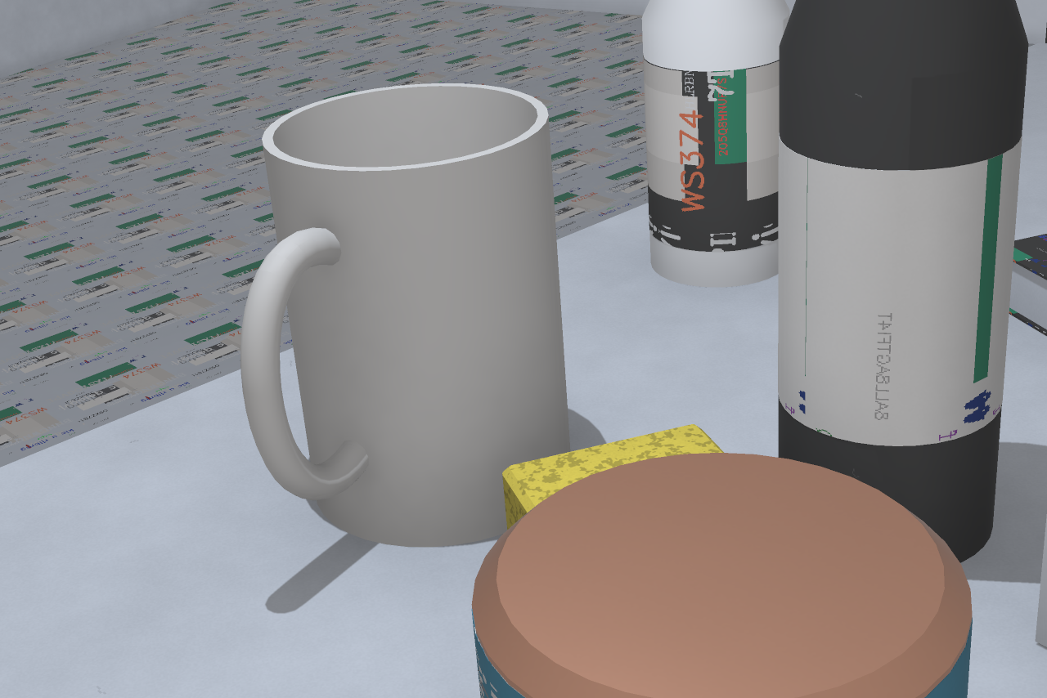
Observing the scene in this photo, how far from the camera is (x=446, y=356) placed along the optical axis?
41.3 cm

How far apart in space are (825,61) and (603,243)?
286 mm

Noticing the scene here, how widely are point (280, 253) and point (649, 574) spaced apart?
0.190 metres

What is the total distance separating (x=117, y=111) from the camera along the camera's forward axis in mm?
3549

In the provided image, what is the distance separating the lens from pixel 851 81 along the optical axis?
356 millimetres

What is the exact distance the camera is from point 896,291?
374 millimetres

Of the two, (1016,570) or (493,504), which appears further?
(493,504)

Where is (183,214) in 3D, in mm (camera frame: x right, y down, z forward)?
(-642, -254, 2870)

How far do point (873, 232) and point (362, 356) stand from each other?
0.140 metres

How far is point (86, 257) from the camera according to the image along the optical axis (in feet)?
8.867

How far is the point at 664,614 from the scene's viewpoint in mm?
216

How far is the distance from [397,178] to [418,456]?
3.23 inches

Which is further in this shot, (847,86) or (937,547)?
(847,86)

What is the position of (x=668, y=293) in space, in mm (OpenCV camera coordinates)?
(56, -21, 589)

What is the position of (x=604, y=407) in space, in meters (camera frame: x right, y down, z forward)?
(0.027, 0.020, 0.509)

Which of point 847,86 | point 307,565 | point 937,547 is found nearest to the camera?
point 937,547

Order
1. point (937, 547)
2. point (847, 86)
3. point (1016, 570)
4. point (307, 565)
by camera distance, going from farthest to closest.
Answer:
1. point (307, 565)
2. point (1016, 570)
3. point (847, 86)
4. point (937, 547)

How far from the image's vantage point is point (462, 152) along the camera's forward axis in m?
0.465

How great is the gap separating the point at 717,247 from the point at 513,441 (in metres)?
0.183

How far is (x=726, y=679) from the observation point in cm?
20.2

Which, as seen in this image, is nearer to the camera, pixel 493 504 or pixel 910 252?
pixel 910 252

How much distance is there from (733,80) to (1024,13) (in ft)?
10.533

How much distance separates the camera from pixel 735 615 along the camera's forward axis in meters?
0.215
